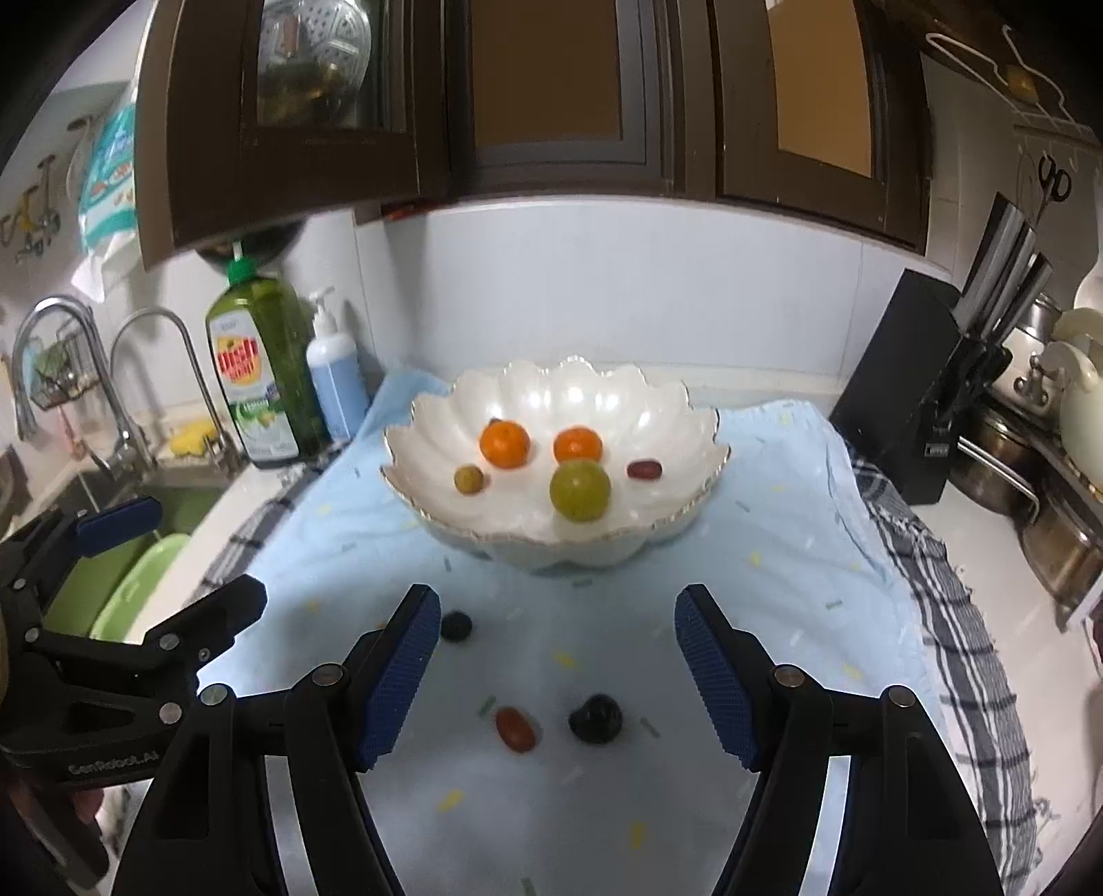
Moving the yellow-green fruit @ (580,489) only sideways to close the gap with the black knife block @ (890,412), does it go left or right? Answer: Right.
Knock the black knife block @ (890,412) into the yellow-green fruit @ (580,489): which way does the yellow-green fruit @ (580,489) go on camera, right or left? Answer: Left.
